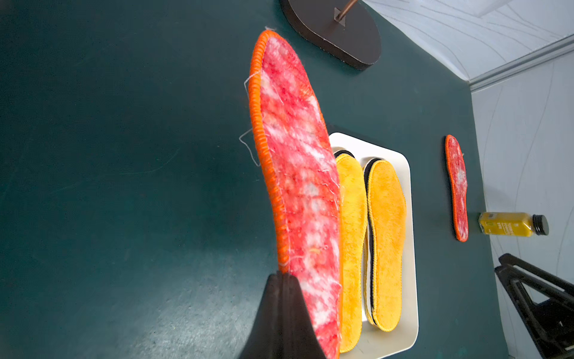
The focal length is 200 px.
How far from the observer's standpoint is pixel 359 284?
0.27 m

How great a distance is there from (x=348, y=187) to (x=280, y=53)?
20.0cm

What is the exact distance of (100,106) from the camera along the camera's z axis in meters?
0.19

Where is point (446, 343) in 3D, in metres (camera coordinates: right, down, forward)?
(0.313, 0.305, 0.387)

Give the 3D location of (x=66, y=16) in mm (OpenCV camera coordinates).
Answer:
(-201, -136, 184)

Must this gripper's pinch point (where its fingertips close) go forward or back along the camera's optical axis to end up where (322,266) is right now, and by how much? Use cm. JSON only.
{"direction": "forward", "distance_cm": 1.9}

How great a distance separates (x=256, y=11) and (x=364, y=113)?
22.9cm

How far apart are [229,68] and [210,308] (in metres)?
0.26

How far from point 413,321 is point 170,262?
1.151 feet

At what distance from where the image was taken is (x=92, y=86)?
0.19 meters

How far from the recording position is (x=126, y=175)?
0.621 feet

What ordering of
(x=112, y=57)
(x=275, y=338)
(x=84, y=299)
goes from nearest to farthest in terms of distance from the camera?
(x=275, y=338) < (x=84, y=299) < (x=112, y=57)

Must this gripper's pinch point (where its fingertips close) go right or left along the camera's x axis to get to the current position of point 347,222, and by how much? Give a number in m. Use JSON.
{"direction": "right", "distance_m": 0.086}

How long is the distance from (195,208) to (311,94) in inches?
6.27

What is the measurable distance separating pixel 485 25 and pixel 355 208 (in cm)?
56.1

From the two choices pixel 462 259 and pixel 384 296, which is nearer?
pixel 384 296

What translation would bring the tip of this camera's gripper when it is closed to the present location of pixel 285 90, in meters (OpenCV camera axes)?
(0.000, -0.103, 0.037)

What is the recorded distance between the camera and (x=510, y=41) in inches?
19.77

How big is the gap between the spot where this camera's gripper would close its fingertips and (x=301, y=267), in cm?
1.3

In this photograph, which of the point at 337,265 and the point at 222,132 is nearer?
the point at 337,265

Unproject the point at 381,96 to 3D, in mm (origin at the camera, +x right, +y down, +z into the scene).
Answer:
(190, -144, 393)

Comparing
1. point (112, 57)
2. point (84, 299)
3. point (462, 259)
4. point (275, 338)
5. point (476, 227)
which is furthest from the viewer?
point (476, 227)

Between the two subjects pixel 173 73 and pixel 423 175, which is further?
pixel 423 175

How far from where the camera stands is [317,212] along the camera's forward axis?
121 mm

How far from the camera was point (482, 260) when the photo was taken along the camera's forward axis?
0.50 m

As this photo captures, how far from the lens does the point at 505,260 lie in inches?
11.69

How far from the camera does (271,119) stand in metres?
0.12
